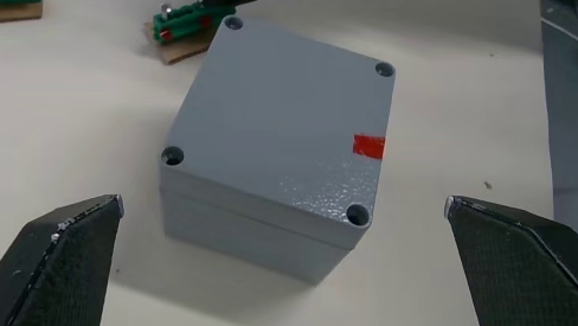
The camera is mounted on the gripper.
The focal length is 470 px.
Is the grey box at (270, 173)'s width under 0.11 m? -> yep
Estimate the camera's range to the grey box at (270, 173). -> Somewhere near 15.4 cm.
